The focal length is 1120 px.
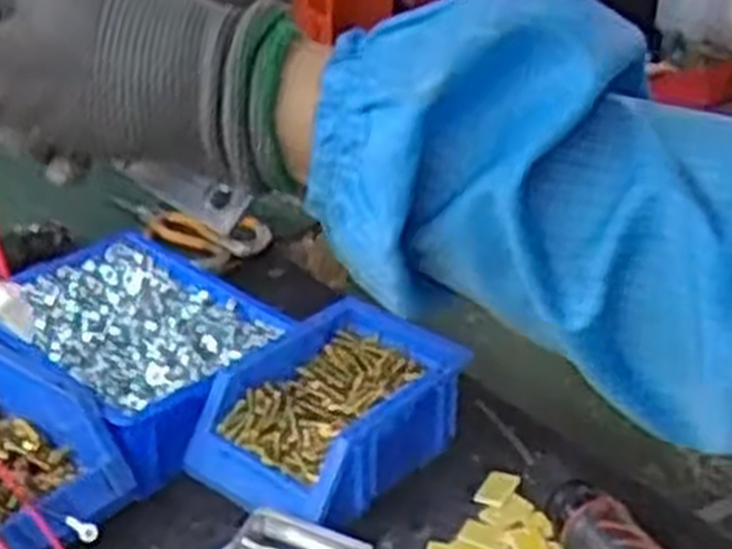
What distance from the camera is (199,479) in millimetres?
671

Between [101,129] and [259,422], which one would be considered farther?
[259,422]

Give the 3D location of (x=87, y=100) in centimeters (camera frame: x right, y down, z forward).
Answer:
(-8.2, -5.1, 32.7)

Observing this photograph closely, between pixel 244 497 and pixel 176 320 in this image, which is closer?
pixel 244 497

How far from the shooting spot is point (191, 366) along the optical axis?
0.710 m

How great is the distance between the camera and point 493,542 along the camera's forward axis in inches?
25.45

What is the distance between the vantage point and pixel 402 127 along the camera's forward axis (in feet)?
0.988

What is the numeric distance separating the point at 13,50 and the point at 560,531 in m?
0.429

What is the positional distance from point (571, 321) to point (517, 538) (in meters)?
0.356

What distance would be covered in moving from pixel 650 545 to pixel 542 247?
326mm

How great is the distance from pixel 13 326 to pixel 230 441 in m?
0.180

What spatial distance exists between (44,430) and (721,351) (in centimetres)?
47.1

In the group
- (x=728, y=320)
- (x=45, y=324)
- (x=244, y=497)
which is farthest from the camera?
(x=45, y=324)

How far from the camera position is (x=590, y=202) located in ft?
1.059

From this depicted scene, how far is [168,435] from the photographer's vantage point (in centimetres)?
66.8

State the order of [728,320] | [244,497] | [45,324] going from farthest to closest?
[45,324]
[244,497]
[728,320]

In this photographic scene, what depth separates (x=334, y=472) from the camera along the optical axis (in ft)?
2.039

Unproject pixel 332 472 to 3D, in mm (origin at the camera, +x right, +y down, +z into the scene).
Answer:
(-19, 110, 622)

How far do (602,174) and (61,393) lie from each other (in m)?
0.423

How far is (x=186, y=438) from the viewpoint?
678mm

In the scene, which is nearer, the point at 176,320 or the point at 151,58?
the point at 151,58

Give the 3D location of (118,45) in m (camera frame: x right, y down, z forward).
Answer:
(-0.073, -0.068, 0.329)

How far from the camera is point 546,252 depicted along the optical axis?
0.321 m
